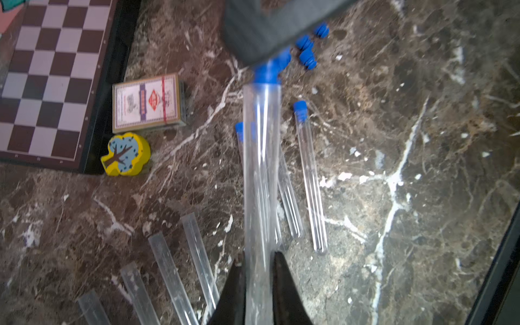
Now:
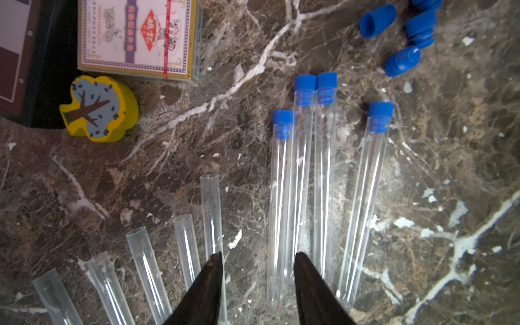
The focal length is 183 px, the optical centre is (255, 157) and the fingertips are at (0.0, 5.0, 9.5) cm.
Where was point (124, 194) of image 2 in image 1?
[144, 211]
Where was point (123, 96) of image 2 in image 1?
[140, 141]
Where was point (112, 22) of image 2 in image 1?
[132, 101]
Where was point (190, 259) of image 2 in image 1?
[198, 250]
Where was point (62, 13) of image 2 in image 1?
[104, 104]
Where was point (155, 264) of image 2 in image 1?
[172, 261]
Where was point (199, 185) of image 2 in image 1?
[196, 189]
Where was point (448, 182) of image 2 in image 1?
[363, 139]
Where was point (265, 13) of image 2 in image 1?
[219, 75]
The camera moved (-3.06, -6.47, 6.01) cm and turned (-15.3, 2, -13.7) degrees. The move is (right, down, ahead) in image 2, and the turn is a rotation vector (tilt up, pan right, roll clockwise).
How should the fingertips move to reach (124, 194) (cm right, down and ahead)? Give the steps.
In image 1: (144, 211)
Lens distortion: small
Without the rotation = (144, 211) rotated by (15.3, -2, 13.7) degrees = (134, 134)
Parallax in y = 134 − 194 = -60 px
Pixels from centre = 134 − 157 = -23 px
Depth = (focal length × move down − pixels from centre × move ahead) ÷ parallax = (183 × (-6.47) − (-23) × 6.01) ÷ (-60) = (-1184.01 − (-138.23)) ÷ (-60) = -1045.78 ÷ (-60) = 17.4 cm
Right of the camera ≈ -12.6 cm
Down from the camera ≈ 3.3 cm
From the fingertips = (right, down, depth) − fingertips = (-12.6, 3.3, 17.4) − (0.0, 5.0, 9.5) = (-12.6, -1.7, 7.9) cm
Between the fingers? no
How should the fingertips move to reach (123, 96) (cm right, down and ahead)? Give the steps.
In image 1: (140, 141)
Lens distortion: small
Without the rotation = (140, 141) rotated by (15.3, -2, 13.7) degrees = (135, 57)
Parallax in y = 57 − 96 = -39 px
Pixels from centre = 57 − 157 = -100 px
Depth = (focal length × move down − pixels from centre × move ahead) ÷ parallax = (183 × (-6.47) − (-100) × 6.01) ÷ (-39) = (-1184.01 − (-601)) ÷ (-39) = -583.01 ÷ (-39) = 14.9 cm
Right of the camera ≈ -10.8 cm
Down from the camera ≈ -4.7 cm
From the fingertips = (right, down, depth) − fingertips = (-10.8, -4.7, 14.9) − (0.0, 5.0, 9.5) = (-10.8, -9.7, 5.4) cm
Between the fingers? no
